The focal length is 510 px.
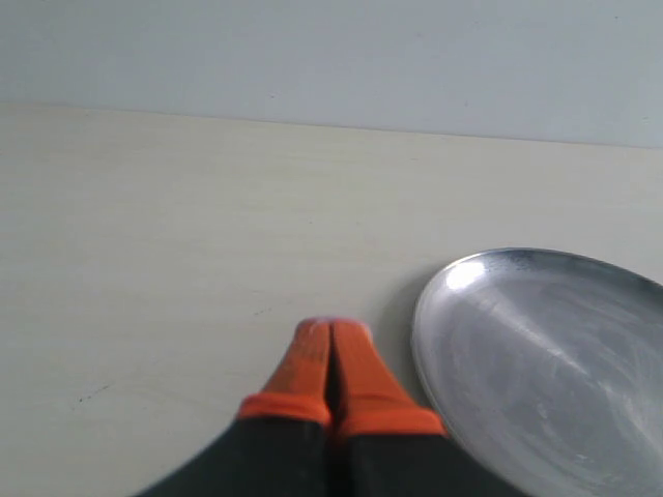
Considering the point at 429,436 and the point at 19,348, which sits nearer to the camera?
the point at 429,436

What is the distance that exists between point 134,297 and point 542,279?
1.088 ft

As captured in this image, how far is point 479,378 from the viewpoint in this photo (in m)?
0.344

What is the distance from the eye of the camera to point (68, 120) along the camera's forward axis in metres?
0.630

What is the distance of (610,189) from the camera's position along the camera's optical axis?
60.8 cm

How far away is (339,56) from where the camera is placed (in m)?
0.642

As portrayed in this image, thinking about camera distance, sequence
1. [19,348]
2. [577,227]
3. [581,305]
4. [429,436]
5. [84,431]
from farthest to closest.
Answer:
1. [577,227]
2. [581,305]
3. [19,348]
4. [84,431]
5. [429,436]

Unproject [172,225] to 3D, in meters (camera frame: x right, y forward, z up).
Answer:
(-0.143, 0.465, 0.000)

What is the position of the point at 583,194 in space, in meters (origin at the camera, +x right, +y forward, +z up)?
(0.294, 0.594, 0.036)

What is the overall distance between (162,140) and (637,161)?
0.617 meters

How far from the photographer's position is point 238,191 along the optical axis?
525mm

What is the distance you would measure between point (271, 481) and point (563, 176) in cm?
64.8

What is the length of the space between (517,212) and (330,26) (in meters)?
0.311

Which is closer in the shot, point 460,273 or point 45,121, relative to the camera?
point 460,273

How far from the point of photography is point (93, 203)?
484 mm

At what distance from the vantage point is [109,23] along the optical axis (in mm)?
603

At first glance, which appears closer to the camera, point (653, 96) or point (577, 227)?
point (577, 227)

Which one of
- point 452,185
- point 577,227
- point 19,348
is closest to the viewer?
point 19,348

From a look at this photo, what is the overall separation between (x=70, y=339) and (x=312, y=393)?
319mm

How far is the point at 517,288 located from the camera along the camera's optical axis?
42.5 cm

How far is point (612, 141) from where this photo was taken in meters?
0.737

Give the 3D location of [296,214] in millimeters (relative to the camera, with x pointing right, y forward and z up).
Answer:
(-32, 498, 10)

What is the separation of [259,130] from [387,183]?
0.623 feet
